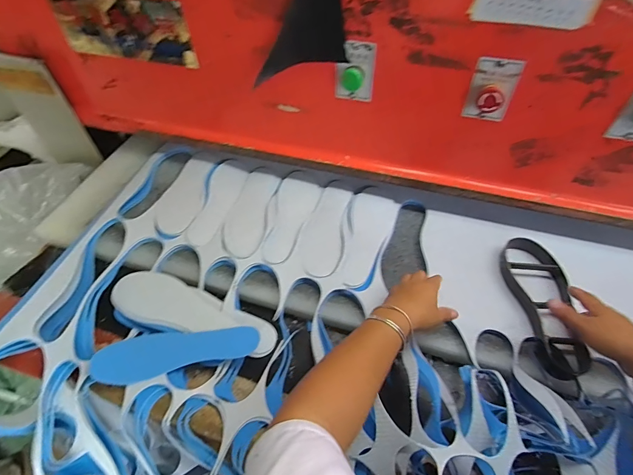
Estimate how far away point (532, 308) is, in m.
0.56
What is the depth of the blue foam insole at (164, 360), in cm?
57.0
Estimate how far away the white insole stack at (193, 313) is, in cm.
61.4
